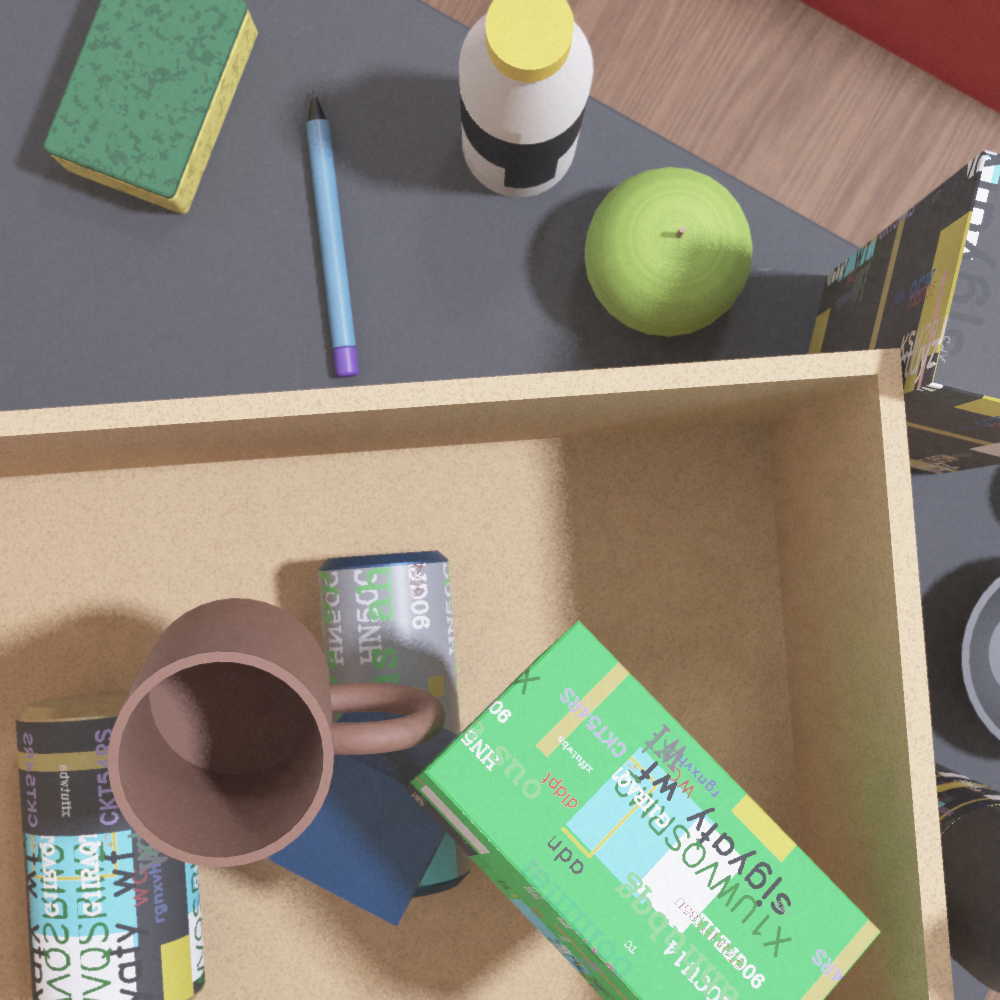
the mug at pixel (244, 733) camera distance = 0.492 m
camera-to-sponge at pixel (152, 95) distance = 0.574 m
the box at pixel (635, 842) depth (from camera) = 0.418 m
